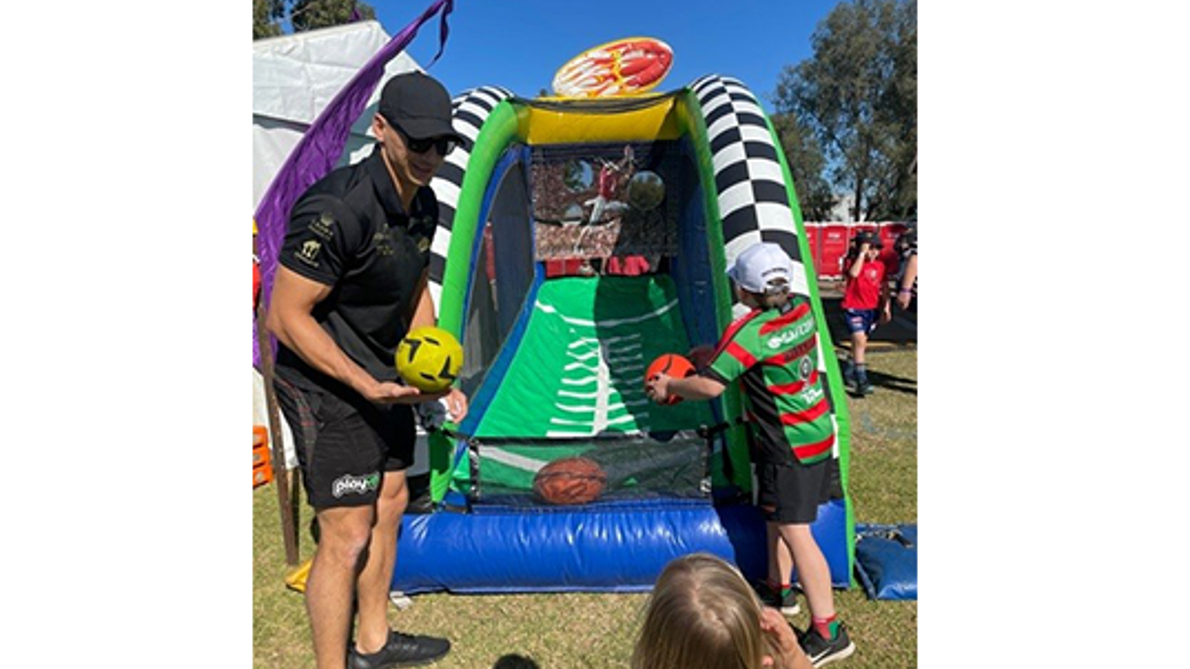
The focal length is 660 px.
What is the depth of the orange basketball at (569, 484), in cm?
294.3
